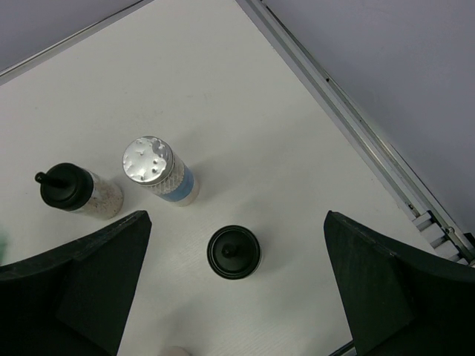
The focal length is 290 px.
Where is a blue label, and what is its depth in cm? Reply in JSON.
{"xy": [182, 192], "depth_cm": 40.2}
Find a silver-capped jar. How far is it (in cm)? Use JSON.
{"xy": [151, 163], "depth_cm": 32.8}
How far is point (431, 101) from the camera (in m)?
0.377
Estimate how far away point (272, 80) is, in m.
0.512
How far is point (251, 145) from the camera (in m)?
0.480
